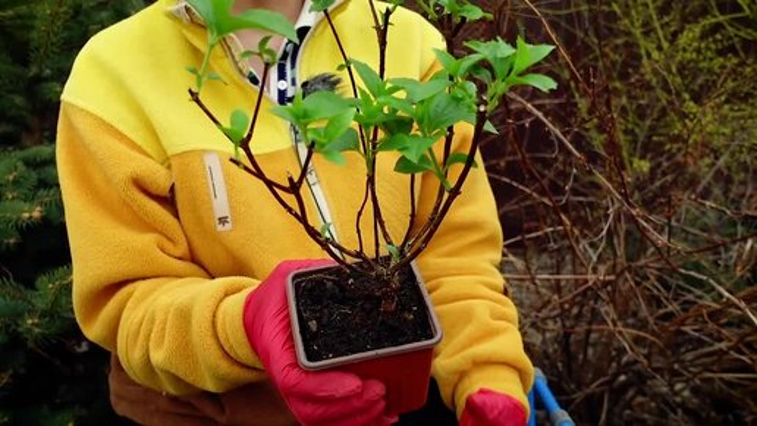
1. From the camera's viewpoint, is the spot at x=119, y=312 closer in than the square plant pot?
No
2. how far away is the spot at x=493, y=244 from the camera in this shot
Report lengths in meters.
Approximately 1.39 meters
3. How far is it from the square plant pot at x=368, y=337 over to the spot at x=119, y=312? Report lengths in meters.
Approximately 0.30 meters
